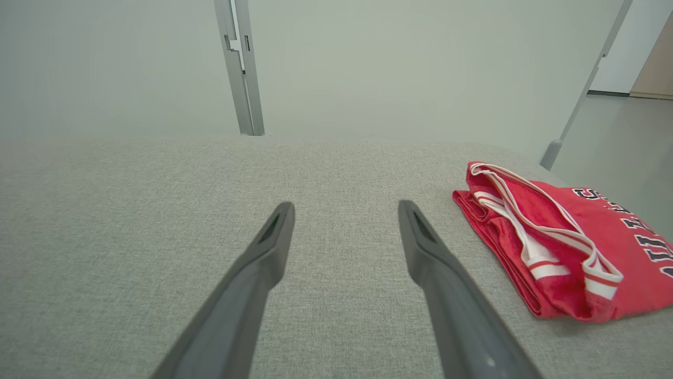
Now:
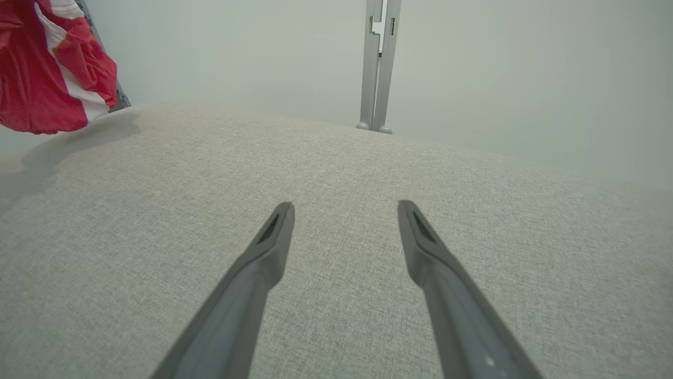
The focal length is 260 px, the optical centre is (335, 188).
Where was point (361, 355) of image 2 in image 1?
[198, 296]
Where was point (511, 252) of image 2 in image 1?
[331, 199]
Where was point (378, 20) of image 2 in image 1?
[234, 38]
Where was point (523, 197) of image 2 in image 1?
[349, 162]
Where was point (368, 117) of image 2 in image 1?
[248, 129]
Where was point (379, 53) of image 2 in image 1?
[243, 71]
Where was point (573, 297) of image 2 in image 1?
[370, 217]
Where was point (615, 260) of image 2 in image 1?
[406, 189]
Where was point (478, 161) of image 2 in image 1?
[321, 144]
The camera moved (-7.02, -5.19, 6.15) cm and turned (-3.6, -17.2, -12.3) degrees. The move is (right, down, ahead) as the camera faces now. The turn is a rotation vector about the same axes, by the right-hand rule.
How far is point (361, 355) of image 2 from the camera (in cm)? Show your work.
Same point in image 1: (198, 296)
Lens distortion: small
With the camera's turn undone = (198, 296) rotated by (3.6, 17.2, 12.3) degrees = (273, 247)
Disparity in y = 247 - 355 = -108 px
Pixels from centre = 247 - 188 = 59 px
Depth = (focal length · move down - pixels from centre · move ahead) / disparity = (260 · (-5.19) - 59 · 6.15) / (-108) = (-1349.4 - 362.85) / (-108) = -1712.25 / (-108) = 15.9 cm
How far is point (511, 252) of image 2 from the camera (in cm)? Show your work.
Same point in image 1: (331, 199)
Lens distortion: small
With the camera's turn undone = (331, 199) rotated by (3.6, 17.2, 12.3) degrees = (410, 190)
Disparity in x = 410 - 511 = -101 px
Pixels from centre = 410 - 335 = 75 px
Depth = (focal length · move right - pixels from centre · move ahead) / disparity = (260 · (-7.02) - 75 · 6.15) / (-101) = (-1825.2 - 461.25) / (-101) = -2286.45 / (-101) = 22.6 cm
